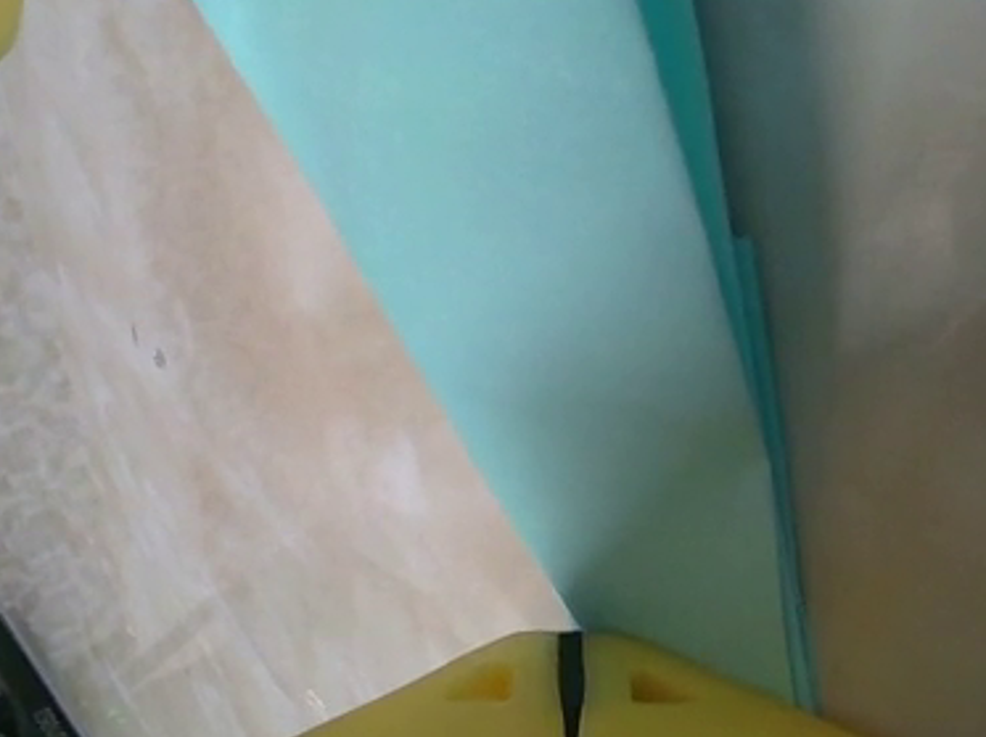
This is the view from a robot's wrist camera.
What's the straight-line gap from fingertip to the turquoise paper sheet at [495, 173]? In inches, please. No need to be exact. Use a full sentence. The turquoise paper sheet at [495, 173] sits 2 inches from the gripper's fingertips.
